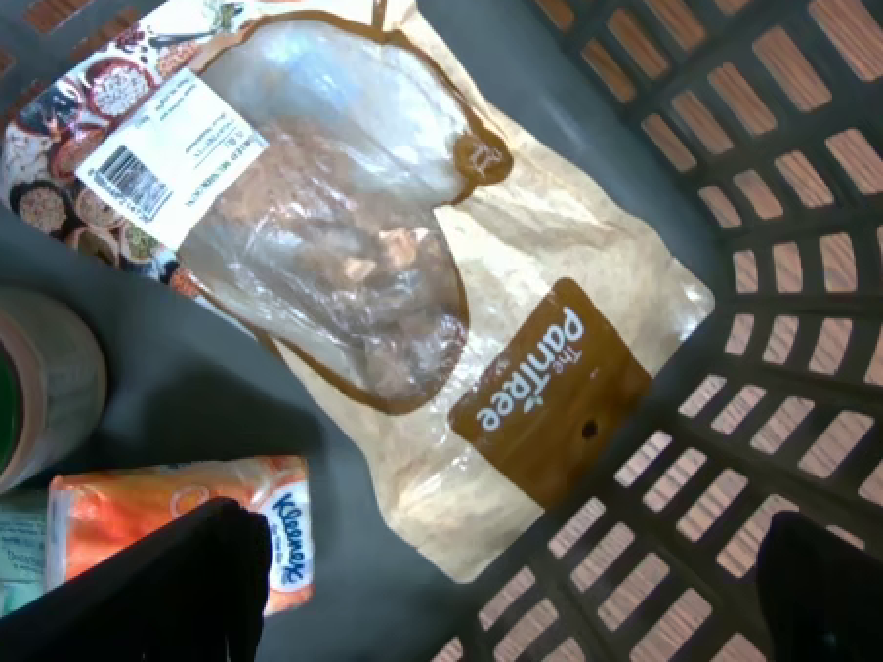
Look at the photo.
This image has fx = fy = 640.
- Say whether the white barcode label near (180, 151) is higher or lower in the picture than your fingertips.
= higher
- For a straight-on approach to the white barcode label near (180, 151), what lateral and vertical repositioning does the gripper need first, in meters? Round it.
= left: 0.10, up: 0.03
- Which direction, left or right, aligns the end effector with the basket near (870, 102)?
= right
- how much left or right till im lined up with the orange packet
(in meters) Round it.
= left: 0.11
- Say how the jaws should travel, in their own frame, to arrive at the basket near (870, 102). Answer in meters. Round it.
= right: 0.10, up: 0.05, forward: 0.10
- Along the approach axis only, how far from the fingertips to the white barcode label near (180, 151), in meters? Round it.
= 0.13
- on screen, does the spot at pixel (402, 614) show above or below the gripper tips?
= below
